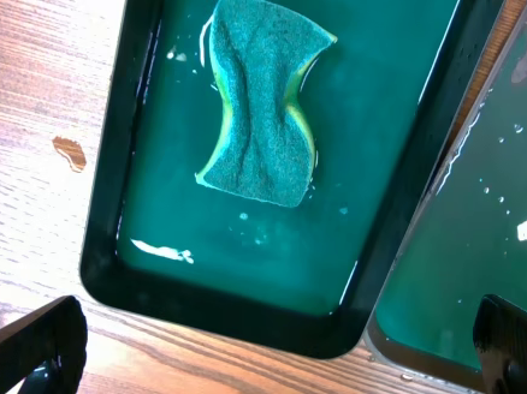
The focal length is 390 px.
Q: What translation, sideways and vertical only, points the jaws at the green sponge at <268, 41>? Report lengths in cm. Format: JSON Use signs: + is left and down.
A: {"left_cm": 0.6, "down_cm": -4.6}
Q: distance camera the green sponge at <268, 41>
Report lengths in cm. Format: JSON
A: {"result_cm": 21.1}
